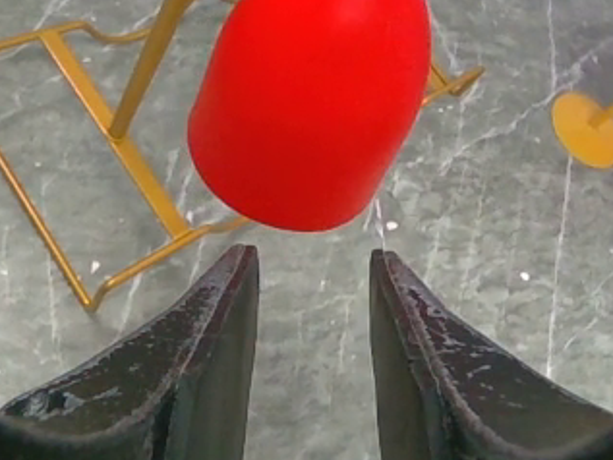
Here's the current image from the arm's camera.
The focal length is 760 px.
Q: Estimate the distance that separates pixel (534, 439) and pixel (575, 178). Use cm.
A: approx. 60 cm
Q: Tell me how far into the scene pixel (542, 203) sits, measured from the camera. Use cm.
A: approx. 60 cm
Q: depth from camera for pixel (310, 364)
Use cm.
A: approx. 47 cm
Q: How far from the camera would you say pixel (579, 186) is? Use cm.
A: approx. 62 cm
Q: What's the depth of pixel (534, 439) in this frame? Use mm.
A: approx. 66 mm
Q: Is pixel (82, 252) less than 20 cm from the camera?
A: no
